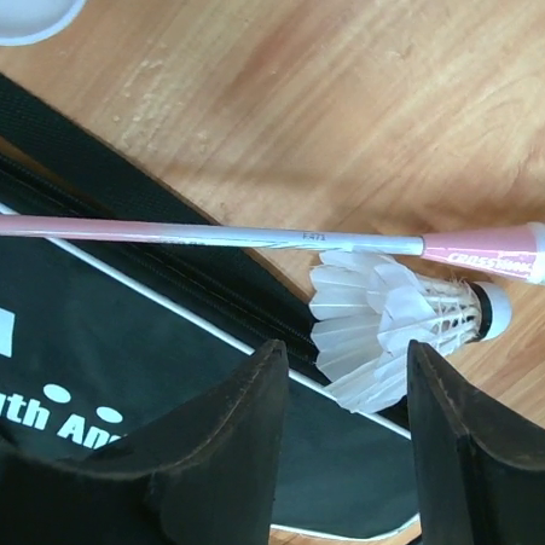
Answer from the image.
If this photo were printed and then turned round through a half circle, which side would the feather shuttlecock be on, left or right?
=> Left.
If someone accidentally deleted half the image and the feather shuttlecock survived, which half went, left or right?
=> Left.
